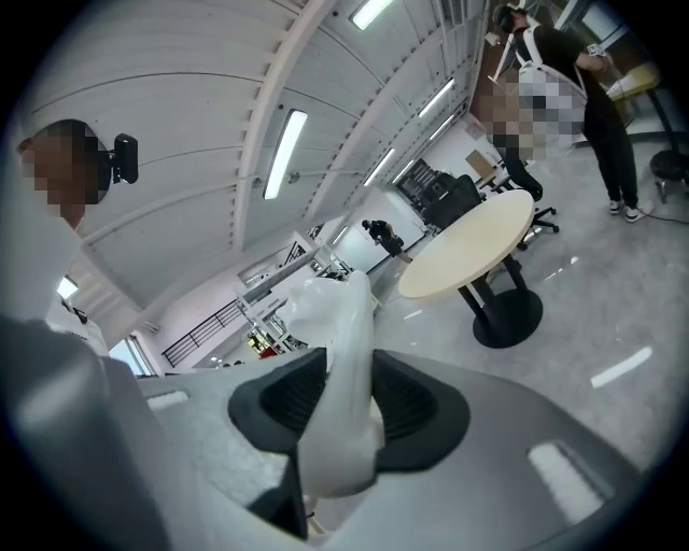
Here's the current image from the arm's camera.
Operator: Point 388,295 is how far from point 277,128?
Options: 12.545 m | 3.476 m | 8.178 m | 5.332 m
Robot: 3.476 m
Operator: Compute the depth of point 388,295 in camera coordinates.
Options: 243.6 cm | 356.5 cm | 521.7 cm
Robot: 356.5 cm
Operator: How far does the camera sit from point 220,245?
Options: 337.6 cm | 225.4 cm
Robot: 225.4 cm
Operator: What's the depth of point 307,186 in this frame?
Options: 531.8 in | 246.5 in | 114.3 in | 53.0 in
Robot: 114.3 in
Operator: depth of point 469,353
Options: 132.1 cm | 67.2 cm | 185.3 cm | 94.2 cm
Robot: 94.2 cm
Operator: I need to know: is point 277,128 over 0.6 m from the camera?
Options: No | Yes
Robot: Yes
